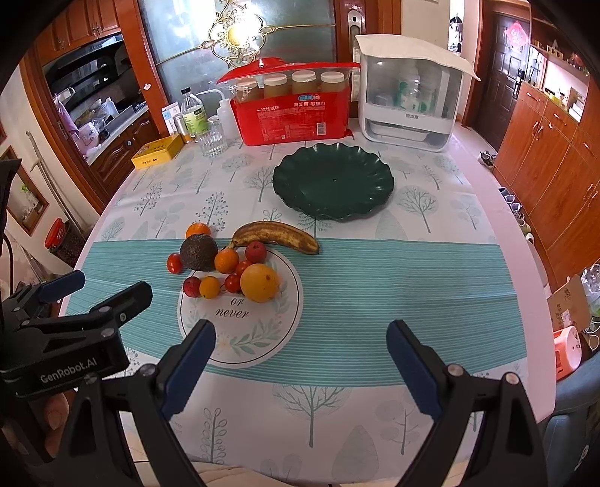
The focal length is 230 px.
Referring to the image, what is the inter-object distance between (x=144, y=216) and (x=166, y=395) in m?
0.551

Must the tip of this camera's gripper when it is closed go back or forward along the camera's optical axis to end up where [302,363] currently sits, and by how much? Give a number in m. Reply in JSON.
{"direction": "forward", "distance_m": 0.147}

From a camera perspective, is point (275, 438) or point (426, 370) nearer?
point (426, 370)

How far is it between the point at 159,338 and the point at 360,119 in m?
0.666

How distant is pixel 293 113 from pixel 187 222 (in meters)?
0.356

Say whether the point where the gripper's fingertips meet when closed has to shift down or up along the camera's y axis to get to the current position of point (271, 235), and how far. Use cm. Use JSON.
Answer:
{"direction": "up", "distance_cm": 7.1}

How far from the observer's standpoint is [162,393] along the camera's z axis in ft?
0.201

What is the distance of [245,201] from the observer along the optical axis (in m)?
0.447

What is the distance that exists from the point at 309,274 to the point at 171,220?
0.329m

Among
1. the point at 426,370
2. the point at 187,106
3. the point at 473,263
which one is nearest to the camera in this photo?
the point at 426,370

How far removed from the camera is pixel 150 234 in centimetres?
42.9

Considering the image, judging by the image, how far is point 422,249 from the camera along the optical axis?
0.351m

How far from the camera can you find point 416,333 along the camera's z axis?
0.279 m

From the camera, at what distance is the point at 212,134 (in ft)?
1.827

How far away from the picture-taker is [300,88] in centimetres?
42.5

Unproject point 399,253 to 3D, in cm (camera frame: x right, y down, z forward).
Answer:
(16.2, -0.8, 35.2)

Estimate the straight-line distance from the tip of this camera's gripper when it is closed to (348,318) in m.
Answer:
0.192

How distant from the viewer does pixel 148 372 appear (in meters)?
0.067

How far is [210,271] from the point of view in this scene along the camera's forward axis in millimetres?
363

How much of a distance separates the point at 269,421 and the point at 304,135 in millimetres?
615

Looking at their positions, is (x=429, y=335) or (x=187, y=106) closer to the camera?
(x=429, y=335)

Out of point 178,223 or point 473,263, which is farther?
point 178,223

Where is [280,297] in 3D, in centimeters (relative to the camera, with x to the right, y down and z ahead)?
(-2.9, 5.8, 33.0)

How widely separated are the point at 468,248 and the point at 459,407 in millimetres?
395

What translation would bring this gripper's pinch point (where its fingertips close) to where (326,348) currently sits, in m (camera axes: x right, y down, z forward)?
(0.032, 0.084, 0.155)

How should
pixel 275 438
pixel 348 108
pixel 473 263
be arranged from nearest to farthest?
pixel 275 438
pixel 473 263
pixel 348 108

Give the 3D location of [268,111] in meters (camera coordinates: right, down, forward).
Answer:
(-0.078, -0.352, 0.469)
